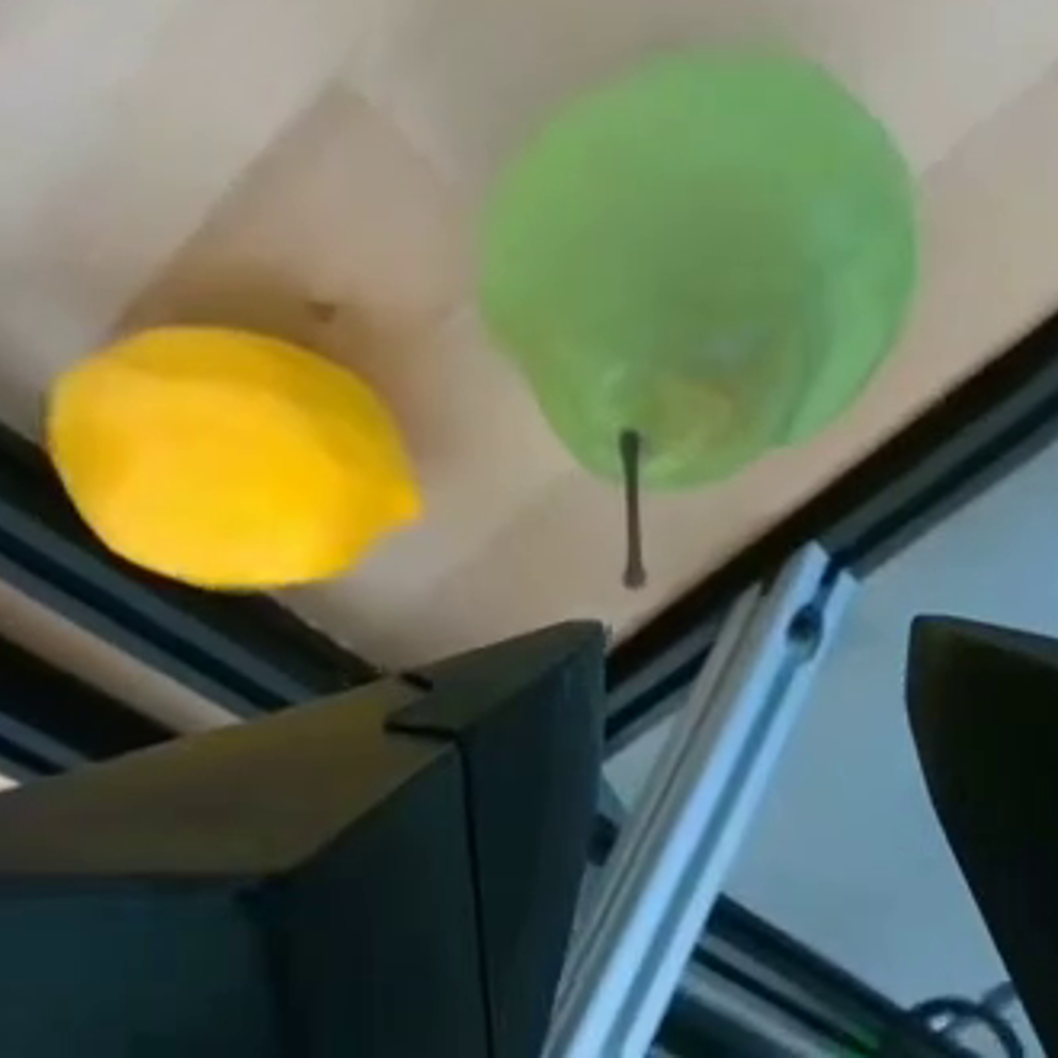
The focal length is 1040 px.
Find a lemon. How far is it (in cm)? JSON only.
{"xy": [222, 437], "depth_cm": 18.7}
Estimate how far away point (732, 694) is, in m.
0.247
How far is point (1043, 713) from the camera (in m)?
0.081
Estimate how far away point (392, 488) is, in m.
0.204
